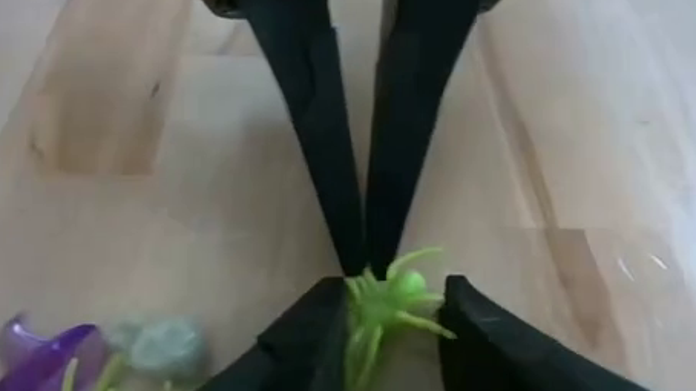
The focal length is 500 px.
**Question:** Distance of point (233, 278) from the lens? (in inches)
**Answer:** 3.6 inches

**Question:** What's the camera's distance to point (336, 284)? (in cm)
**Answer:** 9.4 centimetres

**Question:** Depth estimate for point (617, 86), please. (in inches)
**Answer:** 5.2 inches

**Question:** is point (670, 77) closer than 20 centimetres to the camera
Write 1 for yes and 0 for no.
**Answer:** 1

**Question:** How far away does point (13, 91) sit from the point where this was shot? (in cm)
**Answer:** 11.6 centimetres

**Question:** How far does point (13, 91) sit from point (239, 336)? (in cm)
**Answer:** 8.1 centimetres

